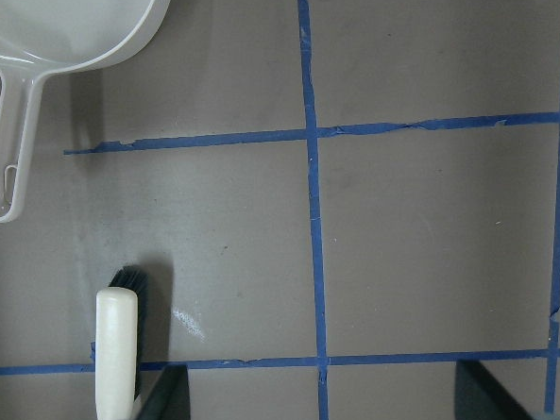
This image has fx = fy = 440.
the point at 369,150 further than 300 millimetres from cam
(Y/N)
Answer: Y
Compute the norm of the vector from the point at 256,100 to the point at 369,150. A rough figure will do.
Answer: Roughly 120 millimetres
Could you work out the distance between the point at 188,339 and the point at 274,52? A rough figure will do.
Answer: Roughly 309 millimetres
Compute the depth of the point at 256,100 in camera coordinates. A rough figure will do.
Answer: Roughly 427 millimetres
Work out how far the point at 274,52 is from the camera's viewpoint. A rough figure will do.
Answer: Roughly 418 millimetres
